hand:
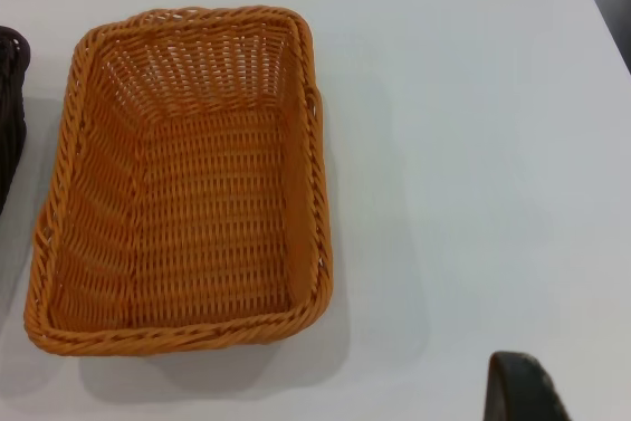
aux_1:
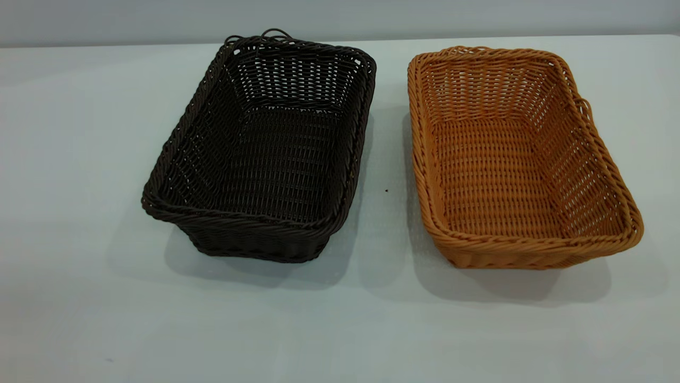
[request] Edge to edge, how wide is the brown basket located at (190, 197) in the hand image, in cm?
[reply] 19.3
